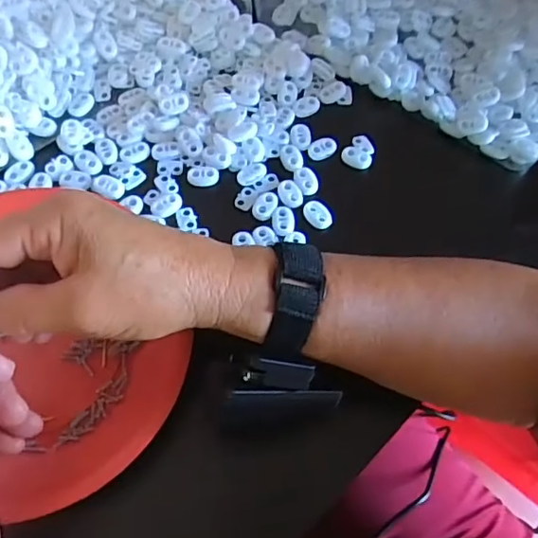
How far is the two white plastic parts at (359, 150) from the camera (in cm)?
40.4
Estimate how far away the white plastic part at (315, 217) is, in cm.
37.9
